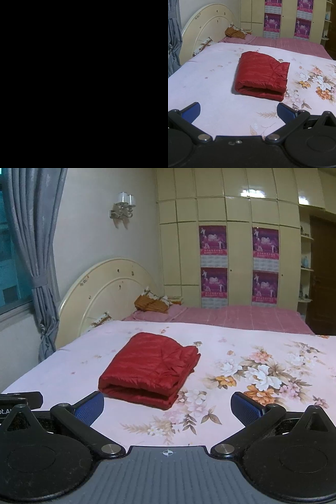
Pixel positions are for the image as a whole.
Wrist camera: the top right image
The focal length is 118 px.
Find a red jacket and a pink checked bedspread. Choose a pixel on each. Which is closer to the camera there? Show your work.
Red jacket: pixel (261, 75), depth ~ 49.1 cm
Pink checked bedspread: pixel (289, 42), depth ~ 187.3 cm
Compare the depths: 49.1 < 187.3
Answer: red jacket
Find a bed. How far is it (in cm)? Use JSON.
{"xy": [213, 82], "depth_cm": 55.4}
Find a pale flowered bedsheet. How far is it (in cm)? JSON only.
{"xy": [321, 79], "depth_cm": 58.5}
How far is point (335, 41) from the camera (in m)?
2.414
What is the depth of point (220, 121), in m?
0.371
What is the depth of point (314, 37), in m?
2.276
